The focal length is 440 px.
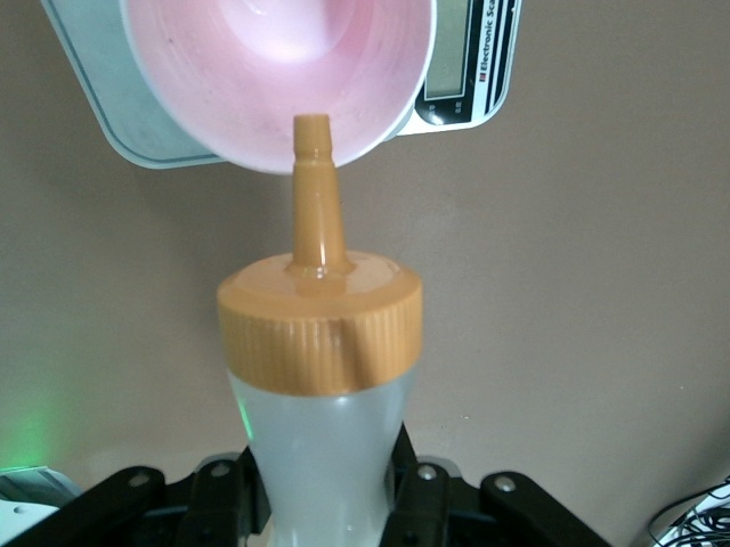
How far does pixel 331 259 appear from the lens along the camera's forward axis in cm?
10.3

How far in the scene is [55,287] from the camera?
0.30 metres

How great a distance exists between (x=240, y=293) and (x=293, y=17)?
14.0 cm

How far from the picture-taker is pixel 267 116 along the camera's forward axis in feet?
0.50

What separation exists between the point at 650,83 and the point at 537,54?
7.8 cm

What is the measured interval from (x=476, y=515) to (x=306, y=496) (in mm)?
41

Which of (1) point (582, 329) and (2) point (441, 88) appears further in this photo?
(1) point (582, 329)

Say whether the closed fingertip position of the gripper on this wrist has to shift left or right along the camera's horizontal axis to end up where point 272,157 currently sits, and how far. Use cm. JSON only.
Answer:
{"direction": "left", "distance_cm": 1.8}

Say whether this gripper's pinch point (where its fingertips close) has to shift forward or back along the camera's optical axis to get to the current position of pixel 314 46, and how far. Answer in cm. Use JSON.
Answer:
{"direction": "forward", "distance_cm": 2.2}

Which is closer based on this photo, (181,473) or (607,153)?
(607,153)

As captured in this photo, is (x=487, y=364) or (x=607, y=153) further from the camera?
(x=487, y=364)

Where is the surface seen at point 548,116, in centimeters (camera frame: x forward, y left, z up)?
(26.8, -11.0, 9.7)

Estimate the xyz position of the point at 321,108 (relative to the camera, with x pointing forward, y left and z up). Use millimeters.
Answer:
(161, 17, 61)

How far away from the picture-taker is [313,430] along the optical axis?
0.09m

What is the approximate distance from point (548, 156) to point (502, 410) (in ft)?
1.01

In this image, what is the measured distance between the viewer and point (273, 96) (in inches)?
6.53

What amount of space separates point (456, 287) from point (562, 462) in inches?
15.99

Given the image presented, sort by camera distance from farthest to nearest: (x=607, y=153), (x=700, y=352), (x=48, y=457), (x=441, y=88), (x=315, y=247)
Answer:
(x=700, y=352) → (x=48, y=457) → (x=607, y=153) → (x=441, y=88) → (x=315, y=247)

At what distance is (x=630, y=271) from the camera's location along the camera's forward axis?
36.9 centimetres

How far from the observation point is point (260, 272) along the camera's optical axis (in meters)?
0.10

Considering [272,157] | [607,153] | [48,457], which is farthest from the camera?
[48,457]

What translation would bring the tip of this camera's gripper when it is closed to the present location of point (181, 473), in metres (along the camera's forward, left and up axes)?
(0.328, 0.198, -0.163)

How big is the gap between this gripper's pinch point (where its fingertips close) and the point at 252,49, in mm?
159

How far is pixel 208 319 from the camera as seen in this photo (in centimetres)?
34.2

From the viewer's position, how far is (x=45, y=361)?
349mm

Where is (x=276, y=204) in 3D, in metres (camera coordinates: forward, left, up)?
(0.283, 0.058, 0.045)
